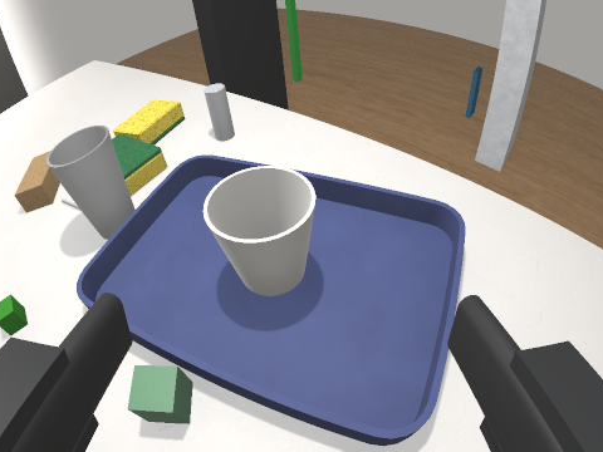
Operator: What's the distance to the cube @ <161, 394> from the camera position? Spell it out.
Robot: Twenty centimetres
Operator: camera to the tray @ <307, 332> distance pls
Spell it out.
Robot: Twenty-six centimetres
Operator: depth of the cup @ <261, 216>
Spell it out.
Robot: Thirty centimetres
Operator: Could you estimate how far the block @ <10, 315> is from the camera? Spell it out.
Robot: Twenty-five centimetres
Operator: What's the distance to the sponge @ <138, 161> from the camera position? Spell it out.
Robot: Thirty-nine centimetres
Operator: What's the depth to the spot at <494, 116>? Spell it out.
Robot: One hundred sixty-six centimetres
